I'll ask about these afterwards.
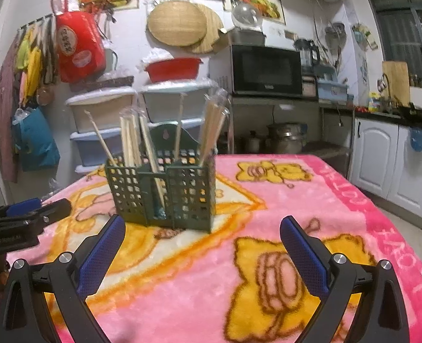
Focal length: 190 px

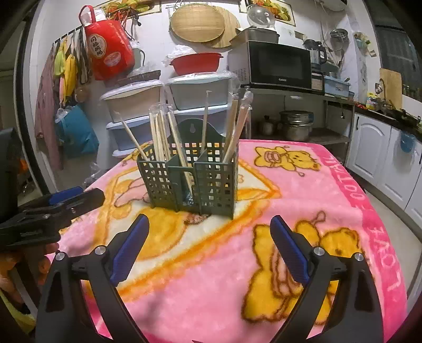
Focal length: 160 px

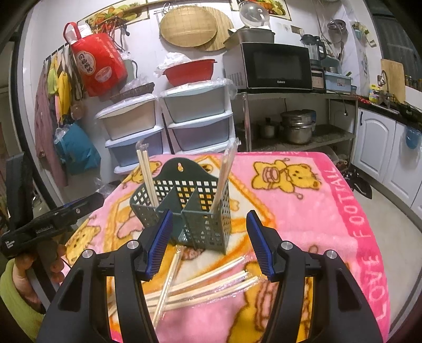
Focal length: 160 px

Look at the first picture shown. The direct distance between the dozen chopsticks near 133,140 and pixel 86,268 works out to 30.9 cm.
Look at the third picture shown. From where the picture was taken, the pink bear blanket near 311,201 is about 34.0 cm away.
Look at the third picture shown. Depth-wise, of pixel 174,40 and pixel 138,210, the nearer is pixel 138,210.
